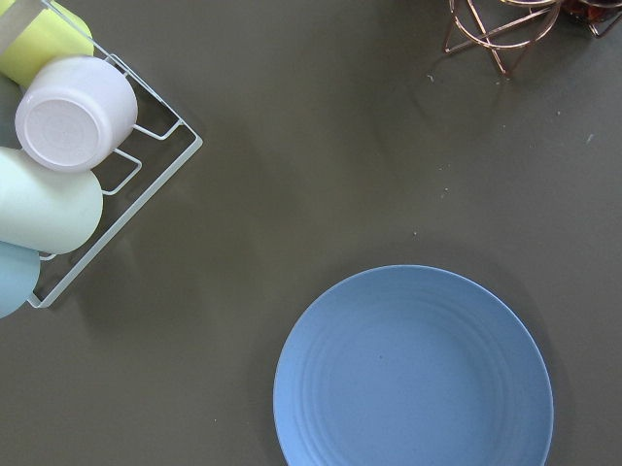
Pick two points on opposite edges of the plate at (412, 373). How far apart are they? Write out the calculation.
Real span ≈ 22.3 cm
Edge pixels: (277, 365), (546, 365)
Span in the image = 546 - 277 = 269 px
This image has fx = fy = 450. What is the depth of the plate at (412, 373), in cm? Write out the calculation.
Distance = focal length * real span / span in the image = 450 * 22.3 / 269 = 37.3 cm
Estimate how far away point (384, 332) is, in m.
0.402
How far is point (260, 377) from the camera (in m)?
0.414
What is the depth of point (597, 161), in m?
0.397
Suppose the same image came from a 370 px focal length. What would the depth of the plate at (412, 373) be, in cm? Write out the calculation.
Distance = focal length * real span / span in the image = 370 * 22.3 / 269 = 30.7 cm
